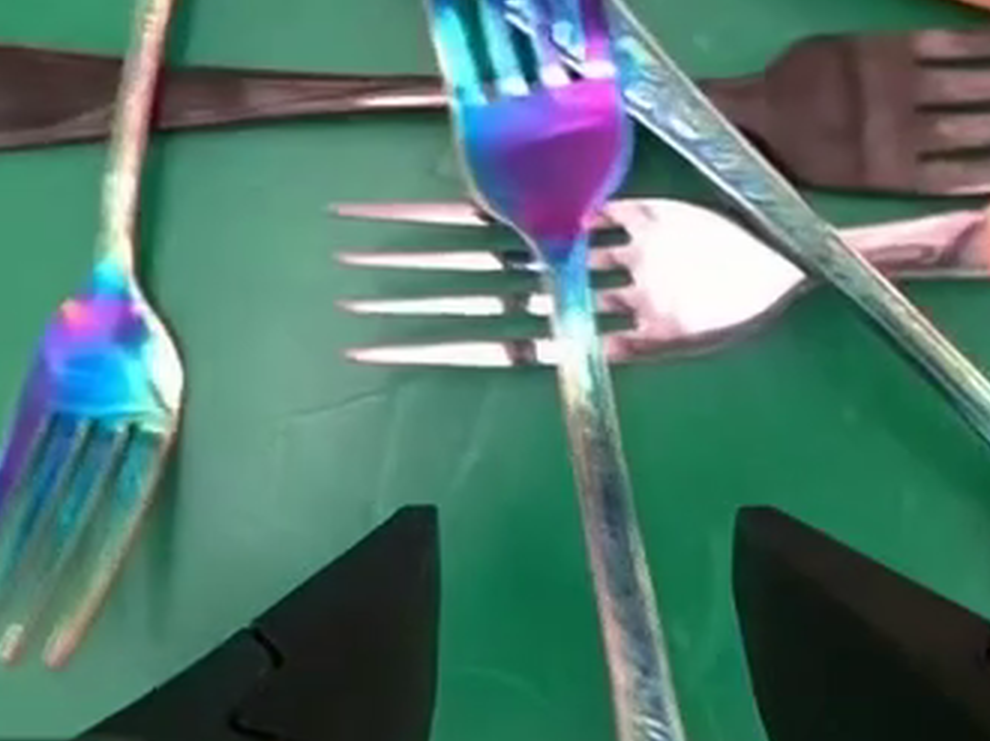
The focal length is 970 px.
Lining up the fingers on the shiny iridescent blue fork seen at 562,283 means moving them 0.1 centimeters left and 2.1 centimeters up.
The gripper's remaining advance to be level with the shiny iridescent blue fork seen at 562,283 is 3.8 centimeters.
